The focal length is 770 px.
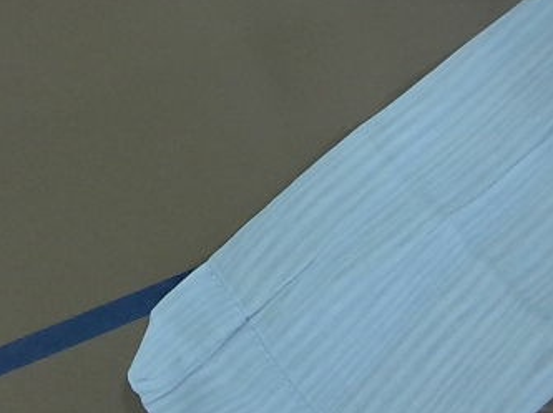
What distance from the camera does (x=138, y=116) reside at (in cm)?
29.0

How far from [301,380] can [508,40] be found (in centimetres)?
15.5

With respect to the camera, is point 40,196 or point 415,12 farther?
point 415,12

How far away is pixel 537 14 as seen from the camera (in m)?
0.312

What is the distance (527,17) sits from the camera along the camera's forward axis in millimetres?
311

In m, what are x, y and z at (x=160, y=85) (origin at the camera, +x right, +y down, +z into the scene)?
(-0.045, -0.046, 0.292)

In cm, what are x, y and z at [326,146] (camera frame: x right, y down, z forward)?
(1.9, -2.3, 29.9)

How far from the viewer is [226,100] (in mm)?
294

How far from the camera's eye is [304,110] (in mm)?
298

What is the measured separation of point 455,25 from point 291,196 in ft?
0.314

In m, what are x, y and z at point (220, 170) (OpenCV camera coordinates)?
(-0.021, -0.014, 0.292)

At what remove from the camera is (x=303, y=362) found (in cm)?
28.8

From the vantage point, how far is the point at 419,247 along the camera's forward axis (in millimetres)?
297

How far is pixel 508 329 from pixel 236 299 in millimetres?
102

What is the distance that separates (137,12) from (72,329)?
0.402ft

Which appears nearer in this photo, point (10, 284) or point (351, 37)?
point (10, 284)

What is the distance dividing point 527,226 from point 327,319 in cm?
8.4

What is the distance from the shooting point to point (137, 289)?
28.5 cm

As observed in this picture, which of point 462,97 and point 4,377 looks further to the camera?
point 462,97

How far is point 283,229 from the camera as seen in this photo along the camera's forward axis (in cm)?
29.2

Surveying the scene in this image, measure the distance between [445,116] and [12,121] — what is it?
0.166 meters
